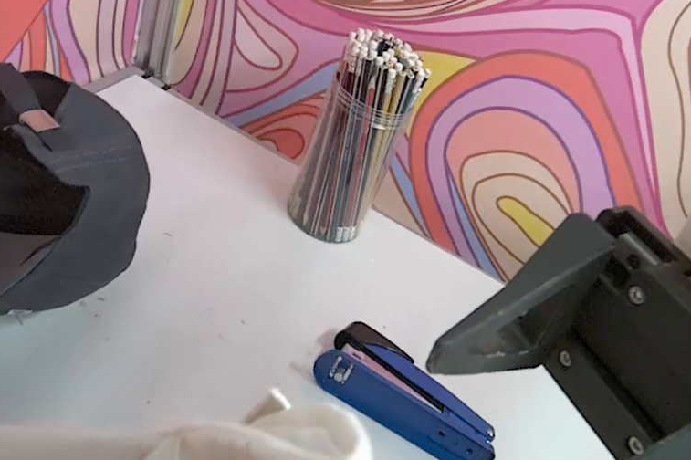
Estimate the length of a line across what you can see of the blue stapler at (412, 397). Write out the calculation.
True size ≈ 14.3 cm
Endpoints: (333, 349), (492, 447)
Size in the image = √((492 - 333)² + (447 - 349)²) = 187 px
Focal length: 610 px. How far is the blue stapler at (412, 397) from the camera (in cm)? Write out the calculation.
Distance from the camera = focal length · true size / size in the image = 610 · 14.3 / 187 = 46.6 cm
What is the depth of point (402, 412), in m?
0.487
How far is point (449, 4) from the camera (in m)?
0.661
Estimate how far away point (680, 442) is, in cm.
18.0
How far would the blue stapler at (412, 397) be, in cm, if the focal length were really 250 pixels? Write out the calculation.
Distance from the camera = focal length · true size / size in the image = 250 · 14.3 / 187 = 19.1 cm
